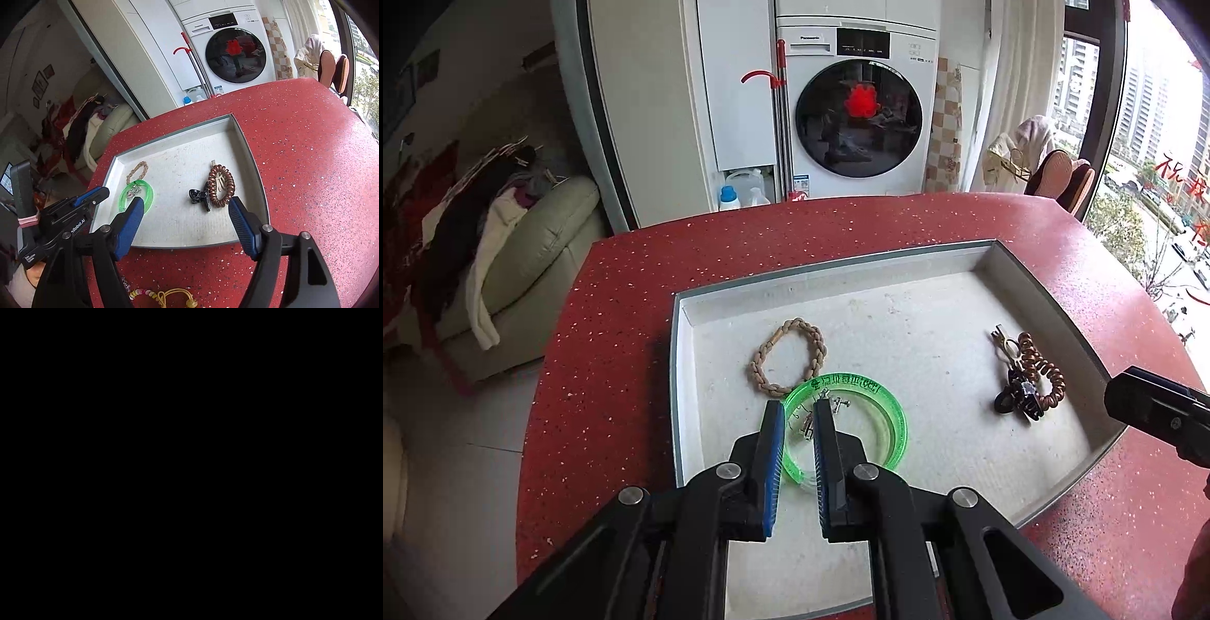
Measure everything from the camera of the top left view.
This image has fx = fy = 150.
If you measured straight from the small silver charm at x=132, y=192 to the red speckled counter at x=308, y=154 with a ruler, what would you get? I'd say 0.315 meters.
the camera and the white tray at x=175, y=139 less than 0.23 meters apart? No
Need depth of the red speckled counter at x=308, y=154 from the camera. It's about 0.168 meters away.
If I'm looking through this camera, how far away is pixel x=73, y=170? I'd estimate 1.048 meters.
From the camera's point of view, is pixel x=187, y=118 more than 0.23 meters away? Yes
What's nearer the camera in this picture, pixel x=171, y=101 or the small silver charm at x=132, y=192? Pretty sure it's the small silver charm at x=132, y=192.
distance camera pixel x=297, y=124 0.208 meters, roughly.
